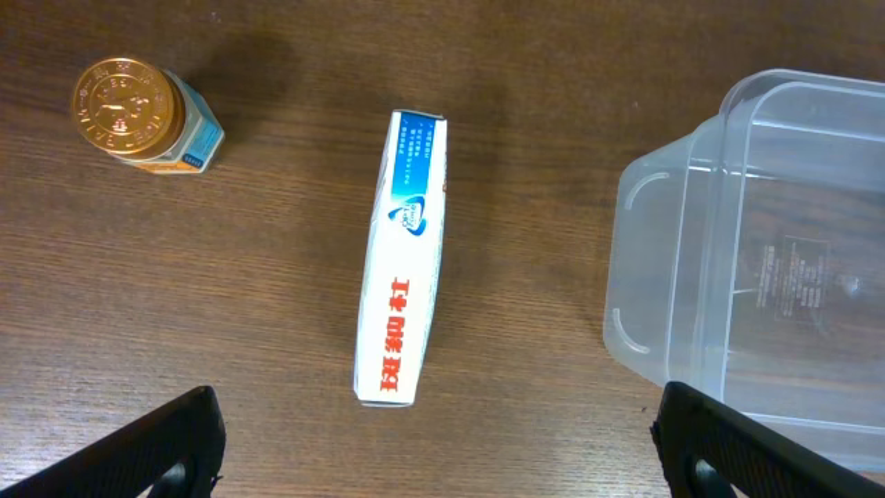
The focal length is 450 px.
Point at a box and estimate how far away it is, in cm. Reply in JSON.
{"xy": [404, 251], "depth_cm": 18.7}
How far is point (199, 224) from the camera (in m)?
0.226
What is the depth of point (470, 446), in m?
0.239
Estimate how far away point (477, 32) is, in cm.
24.1
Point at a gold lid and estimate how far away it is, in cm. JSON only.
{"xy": [127, 104], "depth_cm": 17.3}
